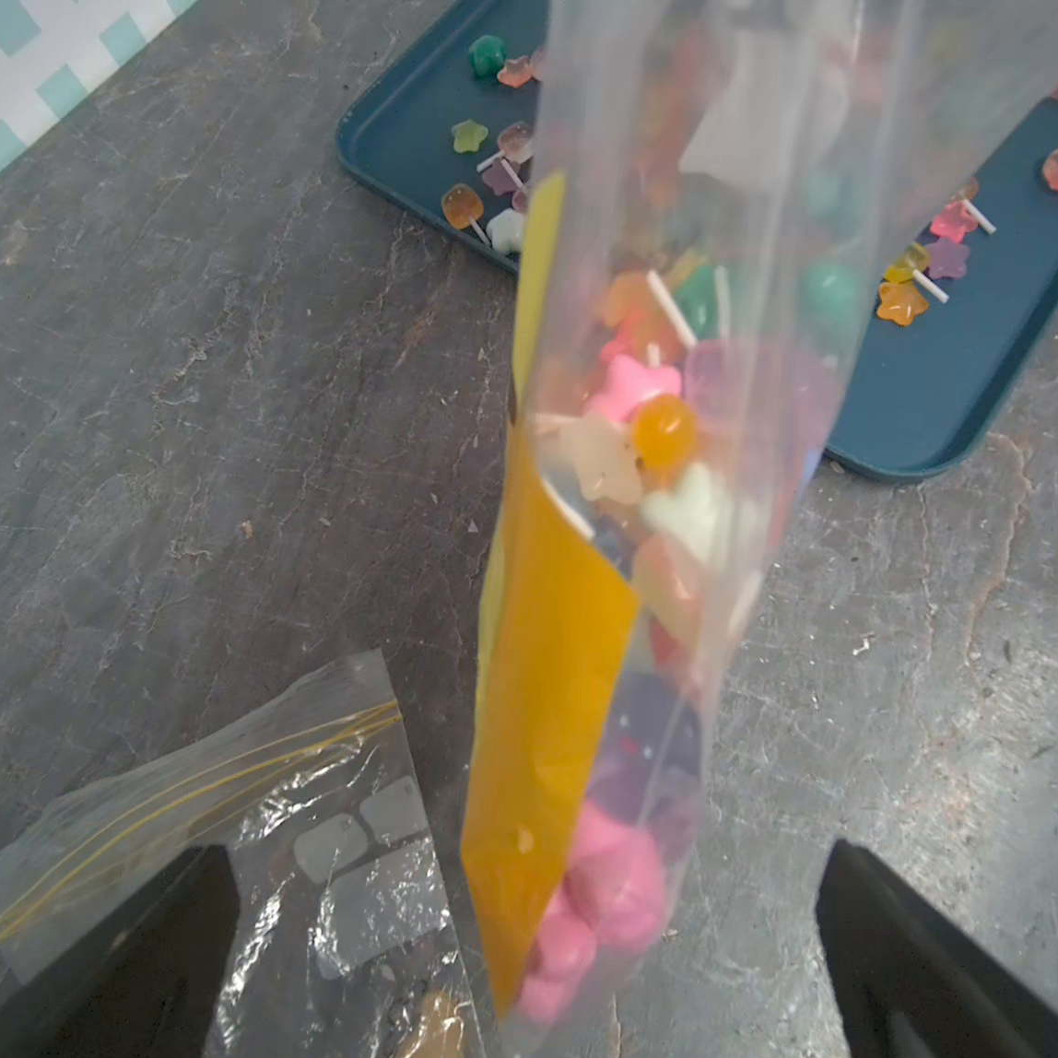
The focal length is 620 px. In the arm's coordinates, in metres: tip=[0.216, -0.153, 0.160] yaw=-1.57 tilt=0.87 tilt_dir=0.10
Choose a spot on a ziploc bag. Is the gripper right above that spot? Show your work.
Ziploc bag: pixel (344, 1019)
Going straight down, the gripper lands at: (574, 843)
Offset right in the picture ≈ -0.085 m
Offset up in the picture ≈ -0.054 m
Picture right, in the arm's axes = (cos(yaw), sin(yaw)) = (cos(-1.57), sin(-1.57)) = (0.001, -1.000)
Picture up, in the arm's axes = (-sin(yaw), cos(yaw)) = (1.000, 0.001)
Move = offset right × picture right + offset up × picture up = -0.085 × (0.001, -1.000) + (-0.054) × (1.000, 0.001) = (-0.054, 0.085) m
Goal = tip + move = (0.216, -0.153) + (-0.054, 0.085) = (0.162, -0.068) m
Distance to move = √((-0.054)² + 0.085²) = 0.101 m
Lined up (within 0.02 m)? 0.101 ≥ 0.02, so no
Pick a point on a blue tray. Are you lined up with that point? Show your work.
Blue tray: pixel (934, 378)
Going straight down, the gripper lands at: (574, 843)
Offset right in the picture ≈ 0.168 m
Offset up in the picture ≈ 0.176 m
Picture right, in the arm's axes = (cos(yaw), sin(yaw)) = (cos(-1.57), sin(-1.57)) = (0.001, -1.000)
Picture up, in the arm's axes = (-sin(yaw), cos(yaw)) = (1.000, 0.001)
Move = offset right × picture right + offset up × picture up = 0.168 × (0.001, -1.000) + 0.176 × (1.000, 0.001) = (0.176, -0.168) m
Goal = tip + move = (0.216, -0.153) + (0.176, -0.168) = (0.392, -0.321) m
Distance to move = √(0.176² + (-0.168)²) = 0.243 m
Lined up (within 0.02 m)? 0.243 ≥ 0.02, so no
